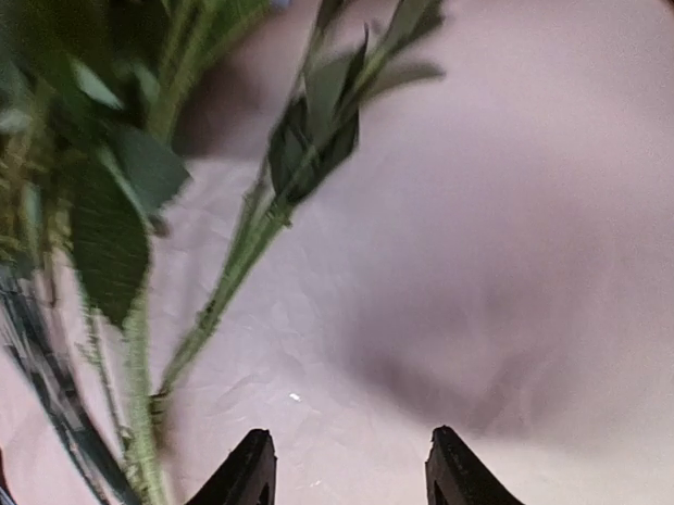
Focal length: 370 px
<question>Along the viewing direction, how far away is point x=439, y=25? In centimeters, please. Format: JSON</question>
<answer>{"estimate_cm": 11}</answer>
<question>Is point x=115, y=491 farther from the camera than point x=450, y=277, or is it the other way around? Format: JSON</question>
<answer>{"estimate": "point x=115, y=491"}</answer>
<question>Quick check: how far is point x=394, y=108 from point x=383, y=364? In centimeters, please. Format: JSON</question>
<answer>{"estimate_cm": 9}</answer>
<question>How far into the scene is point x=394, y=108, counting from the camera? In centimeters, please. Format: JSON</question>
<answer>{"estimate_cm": 12}</answer>
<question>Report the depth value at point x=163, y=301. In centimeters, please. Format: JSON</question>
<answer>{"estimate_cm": 14}</answer>
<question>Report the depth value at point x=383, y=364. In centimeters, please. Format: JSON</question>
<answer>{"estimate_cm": 12}</answer>
